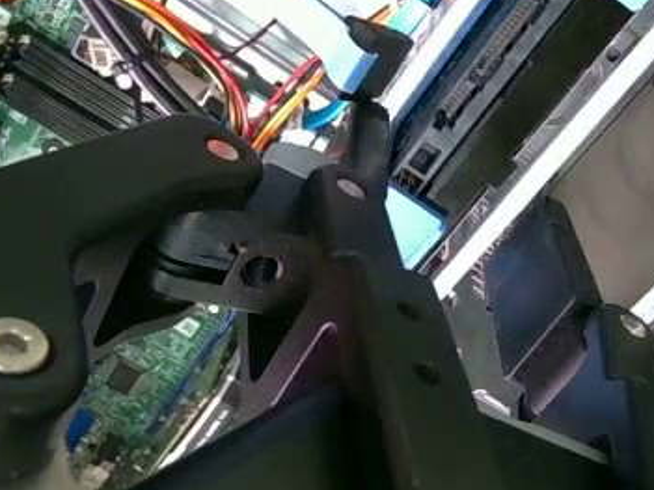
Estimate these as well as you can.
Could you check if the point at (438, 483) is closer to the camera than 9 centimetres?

yes

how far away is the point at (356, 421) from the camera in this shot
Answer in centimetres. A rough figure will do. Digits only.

8

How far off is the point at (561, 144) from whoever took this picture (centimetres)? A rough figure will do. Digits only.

17

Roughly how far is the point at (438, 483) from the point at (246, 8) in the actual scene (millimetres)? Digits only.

289

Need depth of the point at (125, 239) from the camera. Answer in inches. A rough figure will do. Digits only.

4

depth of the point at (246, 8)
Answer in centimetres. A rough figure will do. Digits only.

32

